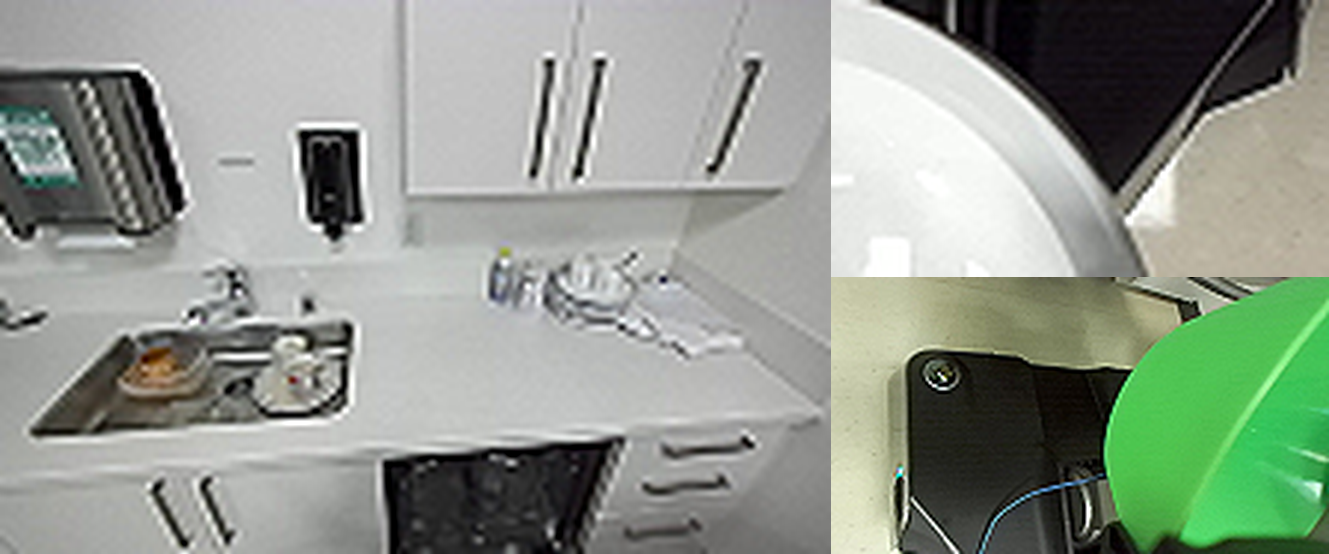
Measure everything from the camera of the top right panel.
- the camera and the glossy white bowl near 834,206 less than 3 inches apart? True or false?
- False.
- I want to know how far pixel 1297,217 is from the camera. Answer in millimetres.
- 695 millimetres.
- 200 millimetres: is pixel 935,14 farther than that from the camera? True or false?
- True.
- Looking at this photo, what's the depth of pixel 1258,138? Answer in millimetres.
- 693 millimetres.
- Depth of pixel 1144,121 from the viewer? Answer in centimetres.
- 38 centimetres.
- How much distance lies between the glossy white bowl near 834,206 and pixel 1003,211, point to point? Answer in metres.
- 0.06 metres.
